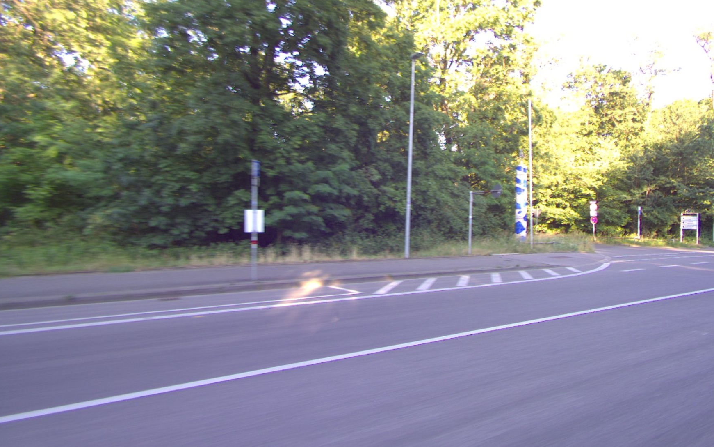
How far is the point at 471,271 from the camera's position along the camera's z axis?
13.5 m

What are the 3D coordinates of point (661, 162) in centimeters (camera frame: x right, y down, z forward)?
(2795, -542, 3592)

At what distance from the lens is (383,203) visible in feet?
66.0

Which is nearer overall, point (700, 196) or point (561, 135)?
point (700, 196)

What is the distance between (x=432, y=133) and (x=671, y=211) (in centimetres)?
2633

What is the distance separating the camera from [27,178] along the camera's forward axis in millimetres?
14832

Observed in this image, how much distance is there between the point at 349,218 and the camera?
19.4 m

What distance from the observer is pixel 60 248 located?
39.8 ft

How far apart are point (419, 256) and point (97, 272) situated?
36.6 ft

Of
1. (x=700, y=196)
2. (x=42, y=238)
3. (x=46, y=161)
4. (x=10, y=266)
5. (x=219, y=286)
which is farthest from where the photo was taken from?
(x=700, y=196)

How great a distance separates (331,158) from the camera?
53.7 ft

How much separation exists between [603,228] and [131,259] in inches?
1503

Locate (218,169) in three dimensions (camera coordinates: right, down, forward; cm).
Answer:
(-526, -198, 1554)

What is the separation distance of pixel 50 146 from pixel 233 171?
6.70m

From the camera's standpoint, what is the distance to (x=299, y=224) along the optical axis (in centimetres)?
1652

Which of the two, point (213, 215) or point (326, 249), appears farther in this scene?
point (326, 249)

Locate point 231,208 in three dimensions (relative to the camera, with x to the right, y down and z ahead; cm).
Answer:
(-473, -53, 1546)

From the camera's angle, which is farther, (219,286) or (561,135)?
(561,135)

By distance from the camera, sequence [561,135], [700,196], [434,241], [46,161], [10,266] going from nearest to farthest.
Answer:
[10,266] → [46,161] → [434,241] → [700,196] → [561,135]

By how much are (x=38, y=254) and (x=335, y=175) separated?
31.4ft

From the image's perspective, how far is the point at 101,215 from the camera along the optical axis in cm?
1329

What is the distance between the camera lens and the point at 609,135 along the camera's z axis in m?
43.7

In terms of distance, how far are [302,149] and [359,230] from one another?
4475mm
